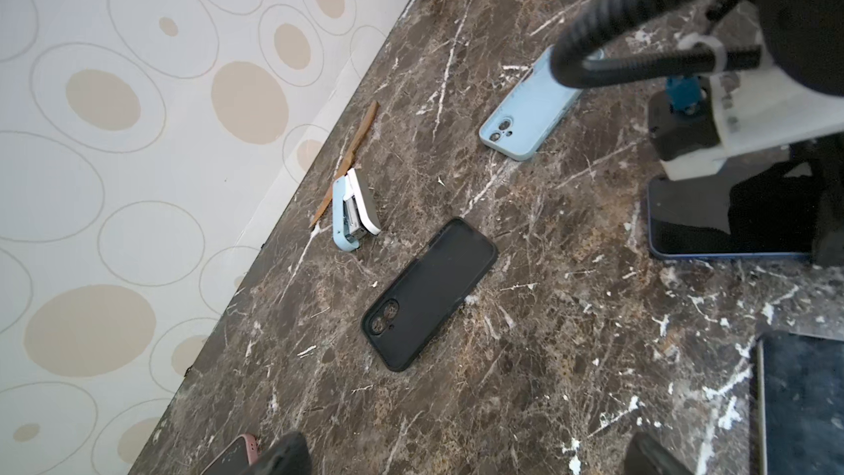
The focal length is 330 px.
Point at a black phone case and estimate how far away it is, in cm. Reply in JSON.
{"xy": [439, 278], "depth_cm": 33.4}
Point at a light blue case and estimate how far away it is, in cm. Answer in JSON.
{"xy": [532, 109], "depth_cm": 37.6}
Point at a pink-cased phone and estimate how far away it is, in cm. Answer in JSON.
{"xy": [238, 455], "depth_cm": 34.8}
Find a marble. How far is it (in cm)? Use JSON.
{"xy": [469, 451], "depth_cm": 25.9}
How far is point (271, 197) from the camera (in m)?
0.535
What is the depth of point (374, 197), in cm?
43.6
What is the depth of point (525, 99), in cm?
38.6
